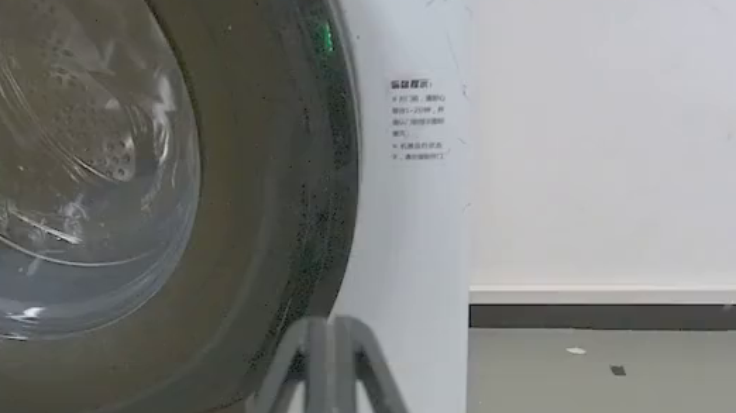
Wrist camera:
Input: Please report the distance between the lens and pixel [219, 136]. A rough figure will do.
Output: Approximately 39 cm.
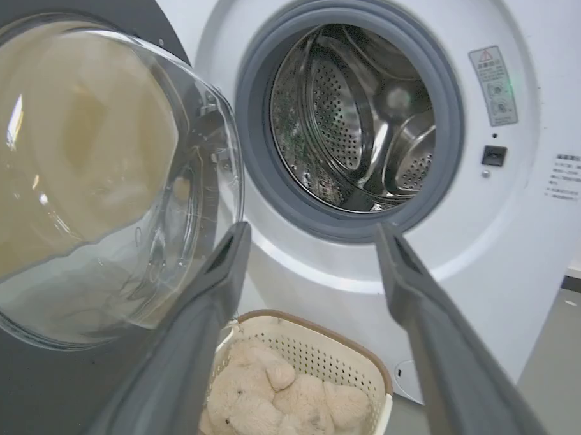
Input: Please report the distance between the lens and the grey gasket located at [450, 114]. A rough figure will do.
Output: Approximately 33 cm.
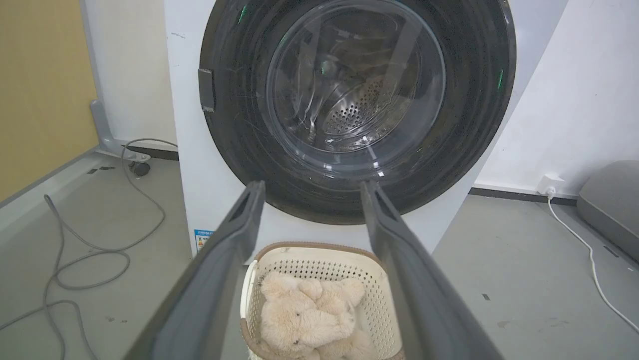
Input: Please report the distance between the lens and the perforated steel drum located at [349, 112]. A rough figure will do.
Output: Approximately 49 cm.
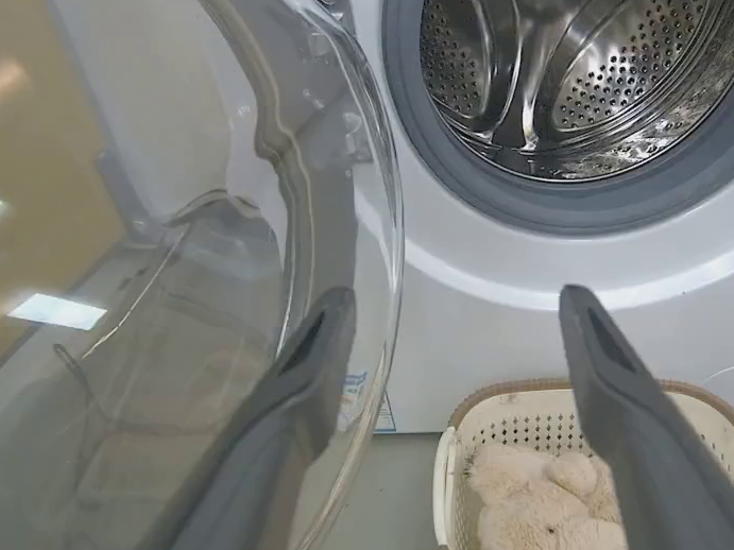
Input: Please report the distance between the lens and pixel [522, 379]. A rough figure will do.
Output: Approximately 56 cm.
